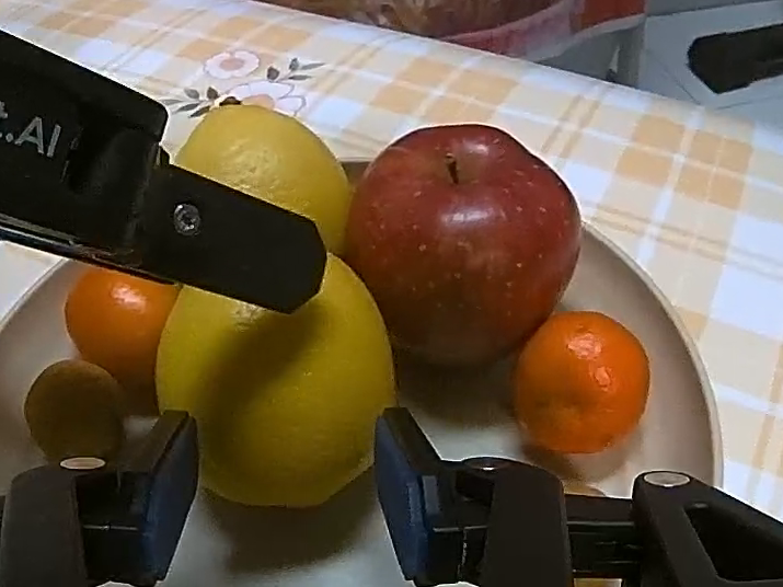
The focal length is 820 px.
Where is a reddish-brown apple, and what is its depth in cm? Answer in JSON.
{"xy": [460, 223], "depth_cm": 19.0}
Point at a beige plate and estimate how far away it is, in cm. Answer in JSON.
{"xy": [258, 579], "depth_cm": 18.6}
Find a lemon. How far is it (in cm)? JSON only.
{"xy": [283, 396], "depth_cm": 14.8}
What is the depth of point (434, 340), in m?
0.199
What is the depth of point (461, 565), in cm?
9.6
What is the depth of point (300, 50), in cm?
37.6
